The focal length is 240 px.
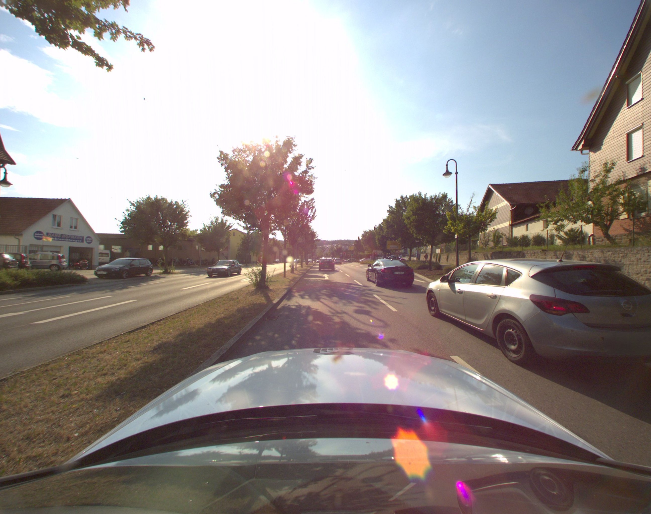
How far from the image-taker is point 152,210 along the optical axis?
21334 mm

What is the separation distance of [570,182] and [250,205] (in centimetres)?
1896

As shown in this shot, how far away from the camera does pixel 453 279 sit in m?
5.13

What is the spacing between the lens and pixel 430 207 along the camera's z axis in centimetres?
1958

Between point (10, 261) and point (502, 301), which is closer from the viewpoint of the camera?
point (502, 301)

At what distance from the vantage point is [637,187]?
13.0 meters

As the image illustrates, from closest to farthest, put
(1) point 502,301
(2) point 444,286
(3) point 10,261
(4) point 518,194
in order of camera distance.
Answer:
(1) point 502,301
(2) point 444,286
(3) point 10,261
(4) point 518,194

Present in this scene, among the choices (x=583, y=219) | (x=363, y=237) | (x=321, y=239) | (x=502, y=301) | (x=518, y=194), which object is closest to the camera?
(x=502, y=301)

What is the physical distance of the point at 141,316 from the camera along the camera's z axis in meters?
6.46

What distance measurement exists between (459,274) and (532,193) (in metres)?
31.9

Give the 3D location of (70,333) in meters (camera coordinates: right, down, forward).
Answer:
(-5.27, 1.57, 4.95)

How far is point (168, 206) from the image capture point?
2207 cm

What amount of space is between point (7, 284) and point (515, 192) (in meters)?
41.6

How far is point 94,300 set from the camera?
9072 millimetres

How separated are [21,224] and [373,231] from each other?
1893 inches

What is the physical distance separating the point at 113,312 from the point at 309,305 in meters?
5.59

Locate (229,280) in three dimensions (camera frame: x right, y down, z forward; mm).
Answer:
(-6882, 1684, 16627)

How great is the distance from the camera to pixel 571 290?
2932mm

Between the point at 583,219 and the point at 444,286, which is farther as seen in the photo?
the point at 583,219

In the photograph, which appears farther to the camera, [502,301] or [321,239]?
[321,239]

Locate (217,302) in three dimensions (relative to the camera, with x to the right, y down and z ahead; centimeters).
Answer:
(-357, 147, 775)

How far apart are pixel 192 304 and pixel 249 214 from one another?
13.2ft

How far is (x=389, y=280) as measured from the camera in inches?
445
